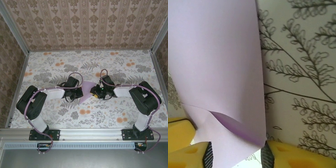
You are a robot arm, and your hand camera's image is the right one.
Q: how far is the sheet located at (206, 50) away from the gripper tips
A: About 5.7 centimeters.
